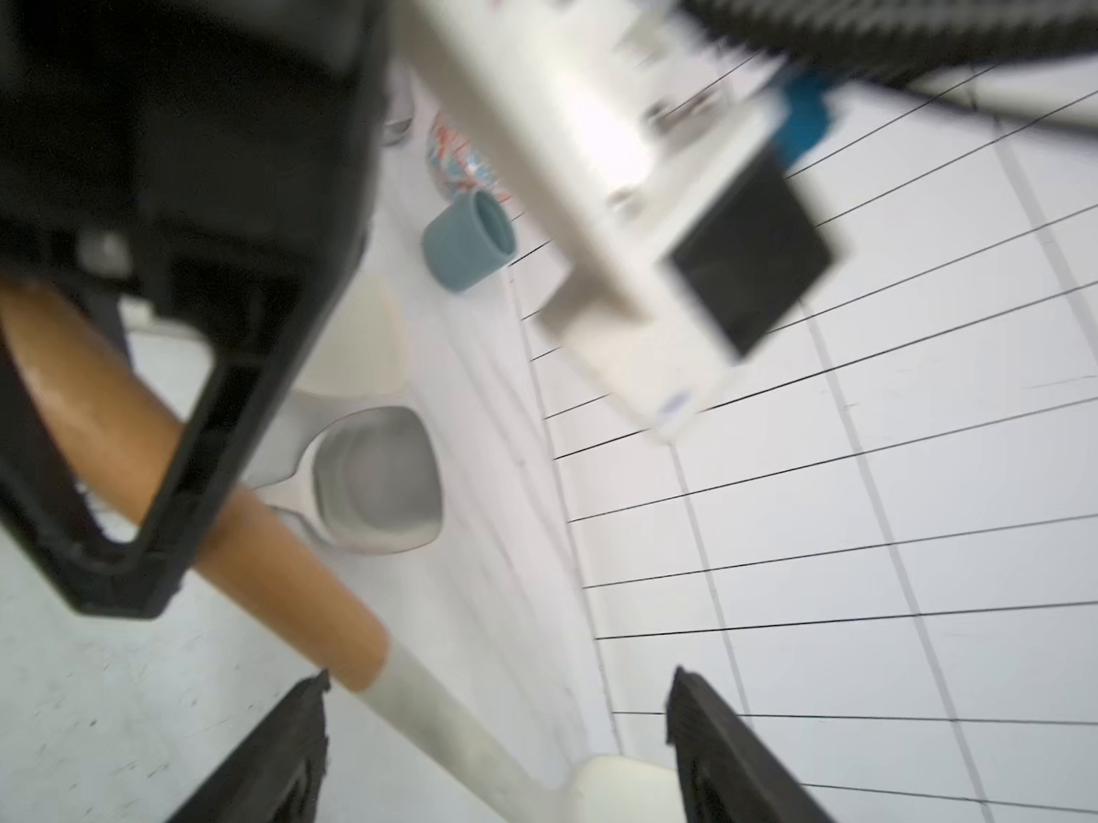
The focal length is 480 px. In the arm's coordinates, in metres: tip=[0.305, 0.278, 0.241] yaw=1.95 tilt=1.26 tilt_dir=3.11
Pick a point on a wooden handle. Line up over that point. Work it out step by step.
Wooden handle: at (112, 427)
Where the gripper would land: (100, 738)
Gap right in the image ≈ -0.072 m, ignoring height (the point only appears right of the landing spot because of the viewpoint)
Gap up in the image ≈ 0.034 m
Image right, in the arm's axes = (cos(yaw), sin(yaw)) = (cos(1.95), sin(1.95)) = (-0.370, 0.929)
Image up, in the arm's axes = (-sin(yaw), cos(yaw)) = (-0.929, -0.370)
Move = gap right × image right + gap up × image up = -0.072 × (-0.370, 0.929) + 0.034 × (-0.929, -0.370) = (-0.005, -0.079) m
New position = tip + move = (0.305, 0.278) + (-0.005, -0.079) = (0.300, 0.199) m
Length of the move = √((-0.005)² + (-0.079)²) = 0.079 m
Already lined up (within 0.02 m)? 0.079 ≥ 0.02, so no
